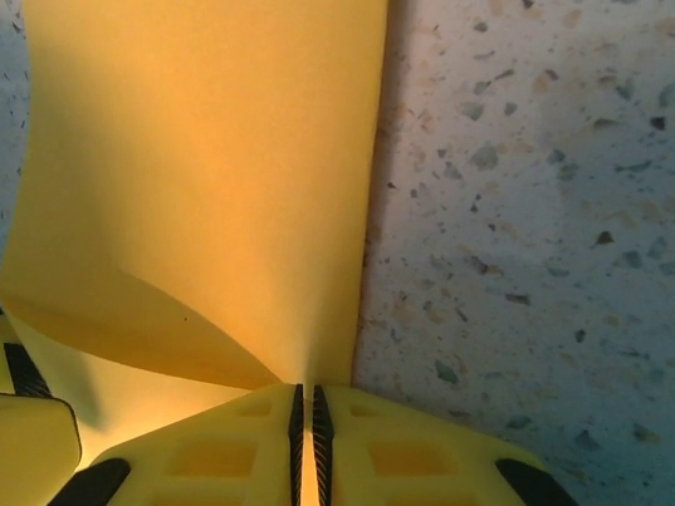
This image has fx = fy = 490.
* **Hand cam up/down from the gripper's centerline for the sheet at pixel (213, 108):** up
* **lateral correction for the sheet at pixel (213, 108):** 18 millimeters to the left
* **lens-to-sheet at pixel (213, 108) distance:** 92 millimeters
